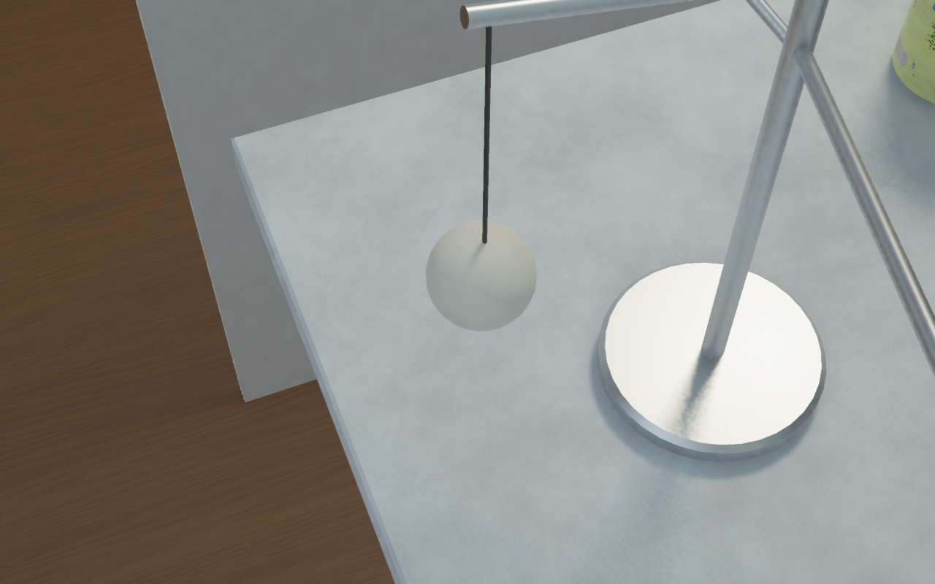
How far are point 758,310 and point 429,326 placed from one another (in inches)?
6.31

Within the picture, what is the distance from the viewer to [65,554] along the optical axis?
4.839ft

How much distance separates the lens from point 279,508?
4.946 feet

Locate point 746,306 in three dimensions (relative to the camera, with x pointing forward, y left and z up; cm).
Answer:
(64.6, -13.5, -0.7)

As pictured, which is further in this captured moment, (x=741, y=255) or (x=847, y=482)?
(x=847, y=482)

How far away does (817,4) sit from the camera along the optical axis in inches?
17.56

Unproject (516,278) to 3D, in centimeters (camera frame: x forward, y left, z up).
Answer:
(49.6, -1.8, 0.5)

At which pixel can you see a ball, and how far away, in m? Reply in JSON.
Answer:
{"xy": [481, 276], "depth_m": 0.491}

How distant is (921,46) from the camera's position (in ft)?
2.351

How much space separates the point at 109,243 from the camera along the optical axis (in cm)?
172.3

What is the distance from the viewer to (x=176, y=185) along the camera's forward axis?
1779 mm

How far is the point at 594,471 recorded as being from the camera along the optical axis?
0.611 meters

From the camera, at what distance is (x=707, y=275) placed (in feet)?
2.155

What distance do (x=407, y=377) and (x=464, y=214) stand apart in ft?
0.339

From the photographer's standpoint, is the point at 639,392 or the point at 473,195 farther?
the point at 473,195

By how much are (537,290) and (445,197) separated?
7.7 centimetres

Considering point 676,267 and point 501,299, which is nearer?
point 501,299

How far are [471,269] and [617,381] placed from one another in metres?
0.156
